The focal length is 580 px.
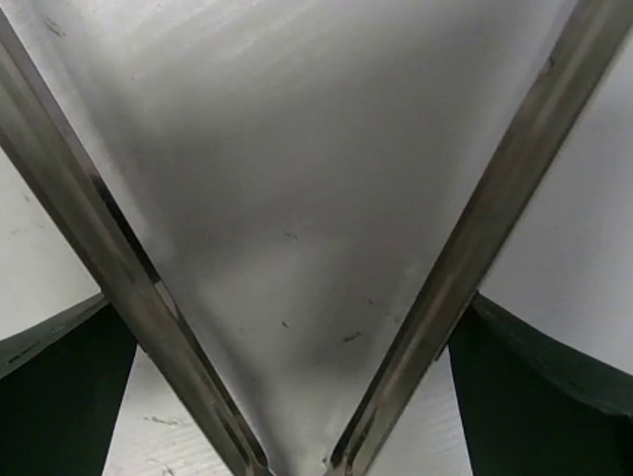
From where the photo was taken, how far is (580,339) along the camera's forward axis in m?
0.16

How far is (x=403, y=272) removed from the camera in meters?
0.15

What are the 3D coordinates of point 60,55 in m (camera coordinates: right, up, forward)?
(-0.051, 0.036, 0.114)

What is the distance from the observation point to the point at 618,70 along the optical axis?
118 millimetres

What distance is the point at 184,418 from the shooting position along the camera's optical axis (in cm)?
17.6

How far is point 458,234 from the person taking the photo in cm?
13.9

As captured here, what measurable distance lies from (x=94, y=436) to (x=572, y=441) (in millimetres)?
94

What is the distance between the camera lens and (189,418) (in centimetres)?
17.6

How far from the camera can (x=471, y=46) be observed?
0.378 ft

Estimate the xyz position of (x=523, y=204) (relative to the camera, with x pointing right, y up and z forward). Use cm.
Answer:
(4.8, 0.8, 13.4)

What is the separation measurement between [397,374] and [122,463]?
3.77 inches

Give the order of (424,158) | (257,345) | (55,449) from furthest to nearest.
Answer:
(257,345) > (424,158) > (55,449)

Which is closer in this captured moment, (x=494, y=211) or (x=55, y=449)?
(x=55, y=449)

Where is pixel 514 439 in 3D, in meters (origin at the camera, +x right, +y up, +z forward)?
(0.035, -0.035, 0.101)

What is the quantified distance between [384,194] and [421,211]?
0.034 feet

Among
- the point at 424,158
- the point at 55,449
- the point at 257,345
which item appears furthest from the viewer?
the point at 257,345

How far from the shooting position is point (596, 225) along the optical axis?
0.14 meters

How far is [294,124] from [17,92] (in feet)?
0.18

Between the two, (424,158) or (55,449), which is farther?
(424,158)

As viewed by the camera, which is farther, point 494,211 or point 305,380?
point 305,380

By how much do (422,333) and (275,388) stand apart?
4.7 centimetres

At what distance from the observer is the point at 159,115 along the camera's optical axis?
0.398 feet

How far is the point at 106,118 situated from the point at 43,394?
56mm
